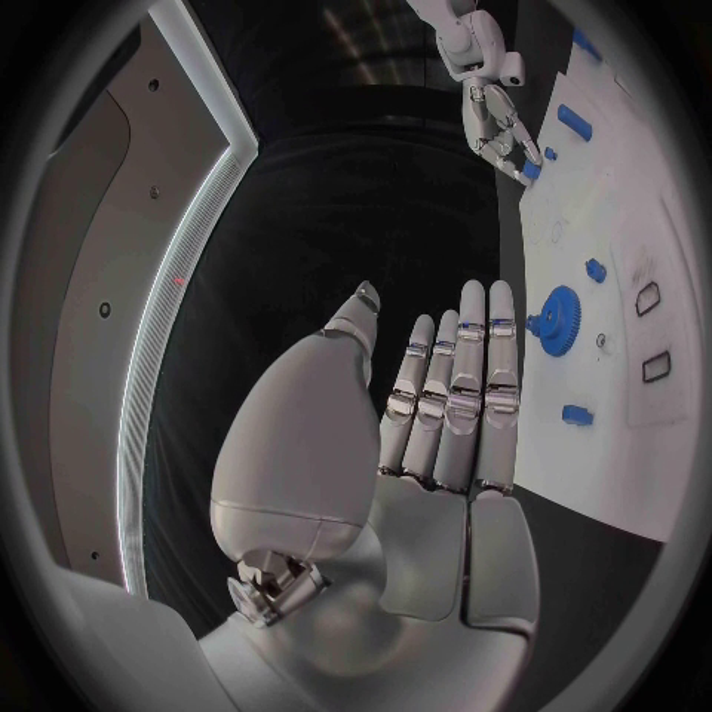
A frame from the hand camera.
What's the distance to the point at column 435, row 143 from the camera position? ~69.6cm.
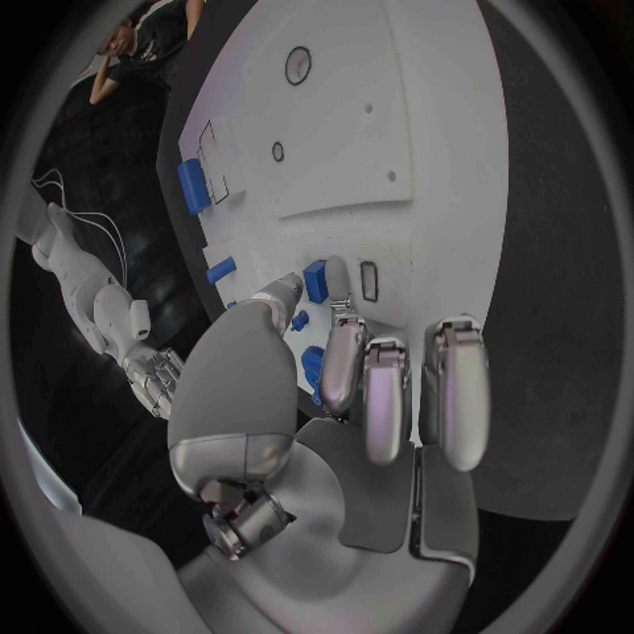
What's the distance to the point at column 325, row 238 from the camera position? ~12.1cm.
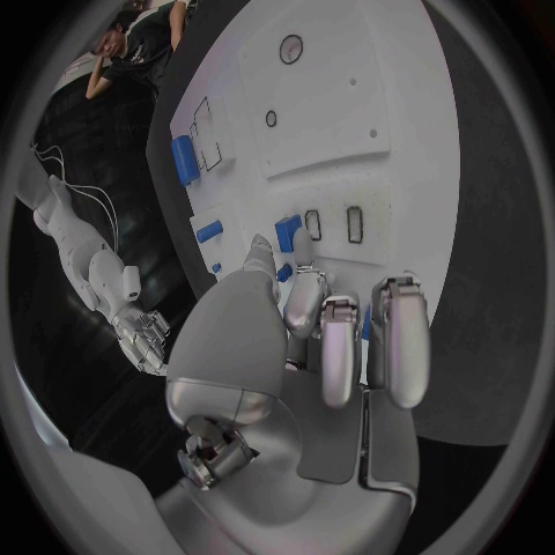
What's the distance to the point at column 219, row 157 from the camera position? ~14.6cm.
